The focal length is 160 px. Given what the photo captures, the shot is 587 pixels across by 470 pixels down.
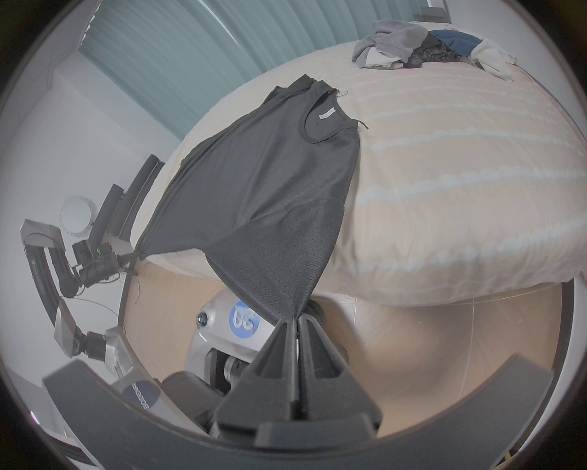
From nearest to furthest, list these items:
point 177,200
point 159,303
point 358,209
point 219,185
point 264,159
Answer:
point 358,209, point 264,159, point 219,185, point 177,200, point 159,303

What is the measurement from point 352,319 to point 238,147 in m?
0.573

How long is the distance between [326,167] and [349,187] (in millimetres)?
41

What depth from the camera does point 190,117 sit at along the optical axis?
64.01 inches

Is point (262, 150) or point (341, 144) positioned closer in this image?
point (341, 144)

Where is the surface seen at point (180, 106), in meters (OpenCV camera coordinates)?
(-1.475, -1.680, 1.426)

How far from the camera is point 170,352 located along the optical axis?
2.476ft

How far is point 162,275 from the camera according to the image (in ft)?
3.708

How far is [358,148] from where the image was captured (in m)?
0.174

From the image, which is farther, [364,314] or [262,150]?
[364,314]

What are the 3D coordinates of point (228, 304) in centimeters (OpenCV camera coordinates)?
(-16.7, 18.0, 37.2)

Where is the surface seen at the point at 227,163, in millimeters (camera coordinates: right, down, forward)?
(-137, -151, 302)

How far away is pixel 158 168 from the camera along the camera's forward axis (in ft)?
5.503

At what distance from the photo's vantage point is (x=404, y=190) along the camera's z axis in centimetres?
13.6

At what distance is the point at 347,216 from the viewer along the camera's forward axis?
15.4 cm

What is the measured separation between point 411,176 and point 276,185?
0.159 metres

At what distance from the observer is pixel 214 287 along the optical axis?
31.28 inches

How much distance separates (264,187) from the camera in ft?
0.690

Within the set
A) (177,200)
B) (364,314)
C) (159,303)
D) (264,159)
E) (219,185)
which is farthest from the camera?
(159,303)

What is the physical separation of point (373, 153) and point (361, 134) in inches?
1.77

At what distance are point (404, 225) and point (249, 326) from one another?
1.164 feet

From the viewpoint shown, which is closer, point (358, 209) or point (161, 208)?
point (358, 209)

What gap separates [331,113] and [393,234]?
231mm
